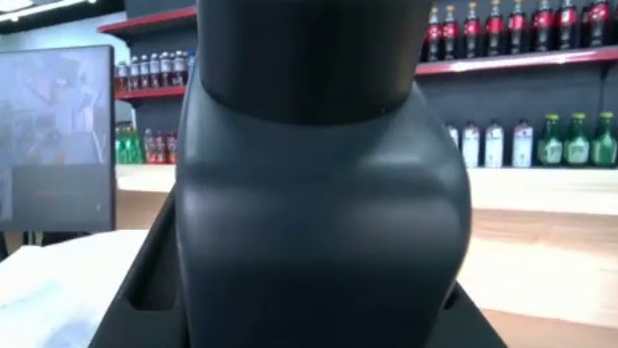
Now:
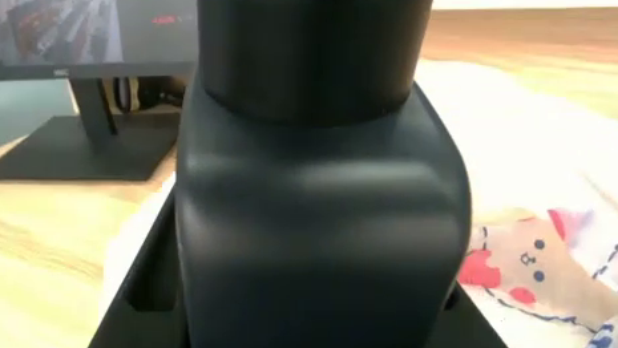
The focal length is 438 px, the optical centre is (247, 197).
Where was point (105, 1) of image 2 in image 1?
[4, 179]
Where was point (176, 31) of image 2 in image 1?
[51, 201]
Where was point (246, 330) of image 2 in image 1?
on the gripper
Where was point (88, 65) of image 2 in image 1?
out of view
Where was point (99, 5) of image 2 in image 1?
out of view
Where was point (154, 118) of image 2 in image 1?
hidden
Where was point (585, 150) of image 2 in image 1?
hidden
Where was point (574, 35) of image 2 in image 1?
hidden
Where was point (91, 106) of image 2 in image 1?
out of view
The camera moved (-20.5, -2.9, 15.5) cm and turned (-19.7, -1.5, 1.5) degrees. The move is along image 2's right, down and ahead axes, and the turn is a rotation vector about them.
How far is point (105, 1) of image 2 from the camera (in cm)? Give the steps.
Same point in image 1: (4, 179)
Lens distortion: small
With the camera's turn undone = (4, 179) rotated by (19.7, 1.5, -1.5) degrees = (-1, 28)
Shift in x = -1 - 105 = -106 px
Pixels from centre = -1 - 247 = -248 px
Depth = (focal length · move right - pixels from centre · move ahead) / shift = (438 · (-20.5) - (-248) · 15.5) / (-106) = (-8979 - (-3844)) / (-106) = -5135 / (-106) = 48.4 cm
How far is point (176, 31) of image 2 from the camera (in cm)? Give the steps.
Same point in image 1: (51, 201)
Lens distortion: small
With the camera's turn undone = (51, 201) rotated by (19.7, 1.5, -1.5) degrees = (52, 51)
Shift in x = 52 - 176 = -124 px
Pixels from centre = 52 - 247 = -195 px
Depth = (focal length · move right - pixels from centre · move ahead) / shift = (438 · (-20.5) - (-195) · 15.5) / (-124) = (-8979 - (-3022.5)) / (-124) = -5956.5 / (-124) = 48.0 cm
